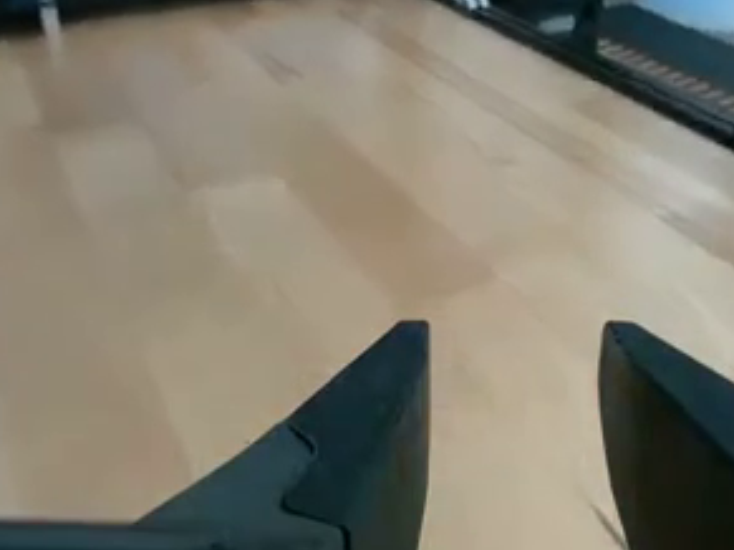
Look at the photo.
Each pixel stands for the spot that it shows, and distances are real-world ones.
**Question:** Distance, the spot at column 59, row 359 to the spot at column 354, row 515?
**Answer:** 27.7 cm

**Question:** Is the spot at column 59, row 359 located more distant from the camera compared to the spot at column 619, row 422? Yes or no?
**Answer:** yes

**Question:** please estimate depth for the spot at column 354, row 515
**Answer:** 6.3 cm

